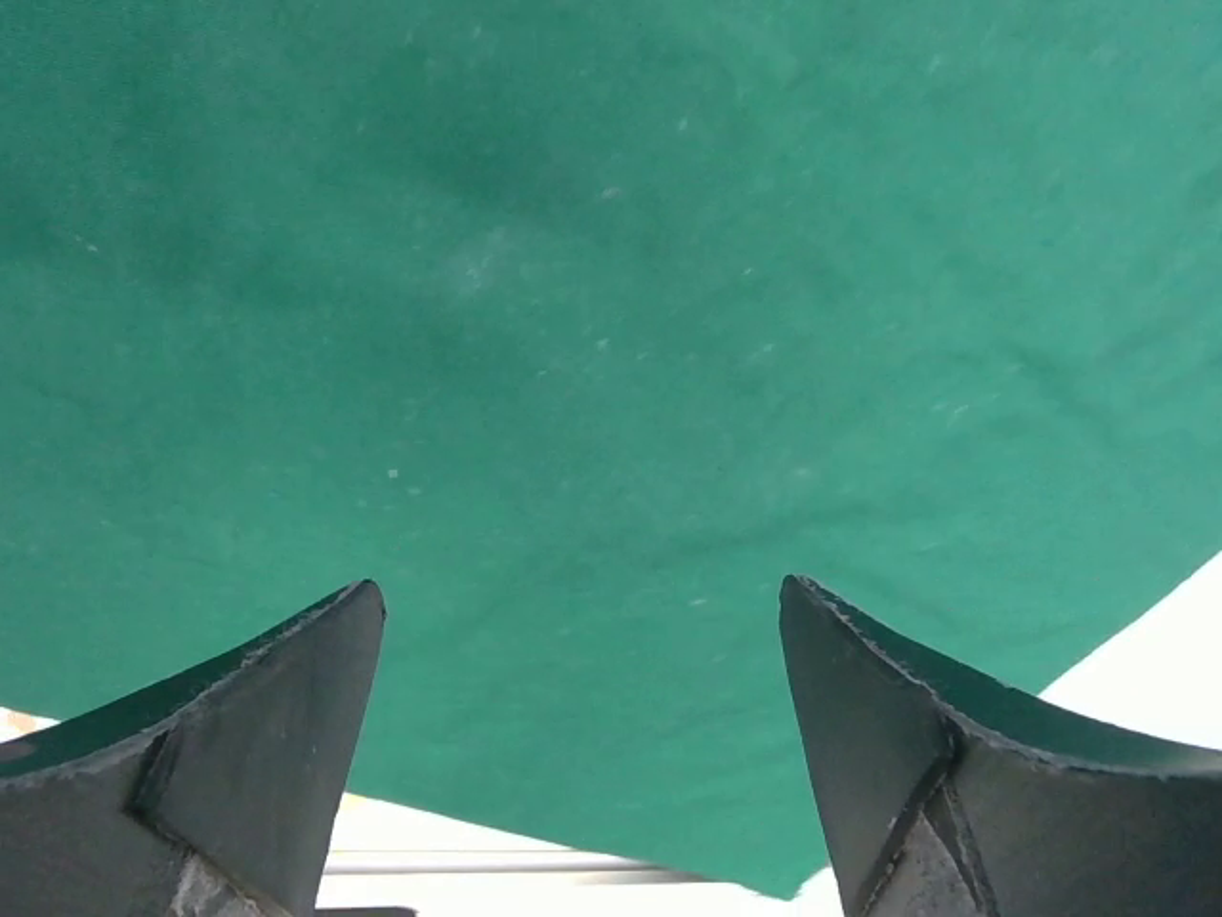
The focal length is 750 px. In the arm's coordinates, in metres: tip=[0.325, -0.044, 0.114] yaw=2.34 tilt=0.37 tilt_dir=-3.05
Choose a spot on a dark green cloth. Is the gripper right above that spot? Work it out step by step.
Dark green cloth: at (575, 323)
Spot straight below the gripper: (518, 382)
Gap right in the image ≈ 0.018 m
Gap up in the image ≈ 0.017 m
Image right, in the arm's axes = (cos(yaw), sin(yaw)) = (cos(2.34), sin(2.34)) = (-0.696, 0.718)
Image up, in the arm's axes = (-sin(yaw), cos(yaw)) = (-0.718, -0.696)
Move = gap right × image right + gap up × image up = 0.018 × (-0.696, 0.718) + 0.017 × (-0.718, -0.696) = (-0.025, 0.001) m
Target = tip + move = (0.325, -0.044) + (-0.025, 0.001) = (0.300, -0.043) m
Length of the move = √((-0.025)² + 0.001²) = 0.025 m
Lined up (within 0.02 m)? 0.025 ≥ 0.02, so no
